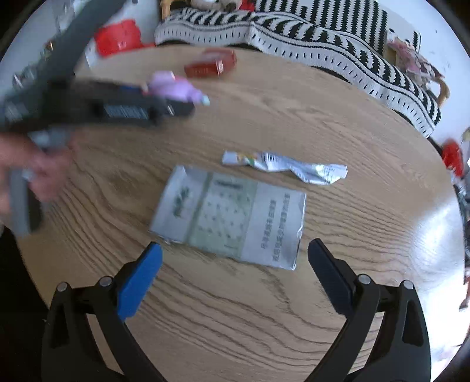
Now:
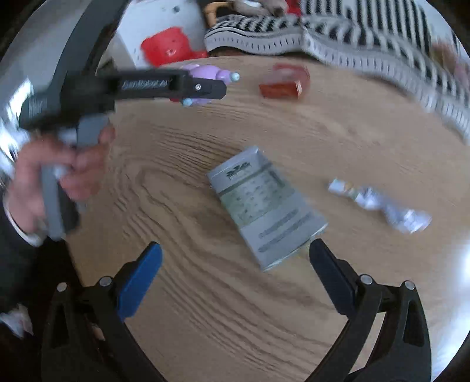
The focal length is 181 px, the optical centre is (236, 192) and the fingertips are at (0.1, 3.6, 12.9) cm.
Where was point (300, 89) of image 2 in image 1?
[221, 68]
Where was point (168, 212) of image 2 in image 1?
[90, 179]
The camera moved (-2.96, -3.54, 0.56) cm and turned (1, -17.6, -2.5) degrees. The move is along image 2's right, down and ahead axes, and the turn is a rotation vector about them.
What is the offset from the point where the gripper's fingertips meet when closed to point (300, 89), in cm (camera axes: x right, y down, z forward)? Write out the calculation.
In image 1: (221, 68)
Lens distortion: too large to triangulate
Estimated depth ≈ 20.7 cm
Right of the camera ≈ 8.8 cm
Down from the camera ≈ -14.1 cm
From the fingertips = (right, down, depth) - fingertips = (8.8, -14.1, 20.7) - (0.1, 3.6, 12.9) = (8.7, -17.7, 7.8) cm
Would the fingertips close on that exact spot? no
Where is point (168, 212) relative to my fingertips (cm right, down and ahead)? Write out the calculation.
In image 1: (90, 179)
Lens distortion: too large to triangulate
Estimated depth ≈ 16.7 cm
Right of the camera ≈ -6.6 cm
Down from the camera ≈ 2.0 cm
From the fingertips = (right, down, depth) - fingertips = (-6.6, 2.0, 16.7) - (0.1, 3.6, 12.9) = (-6.7, -1.6, 3.8) cm
Would the fingertips close on that exact spot? no
